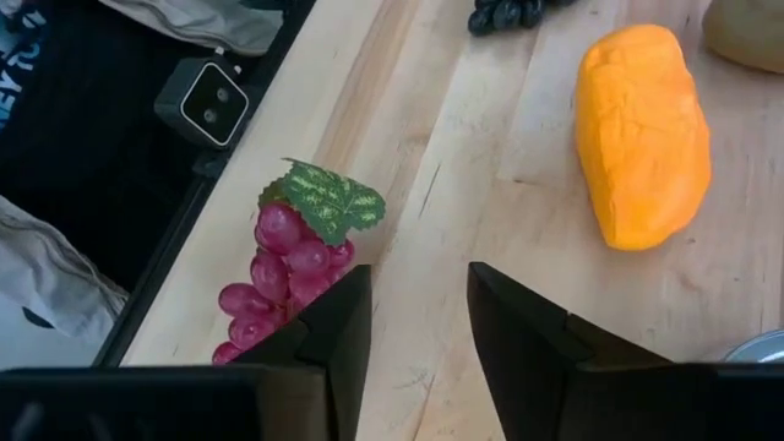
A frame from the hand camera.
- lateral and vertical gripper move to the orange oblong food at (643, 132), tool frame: Right by 9.7 centimeters / up by 3.0 centimeters
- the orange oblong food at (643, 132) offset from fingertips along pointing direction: 7.4 centimeters
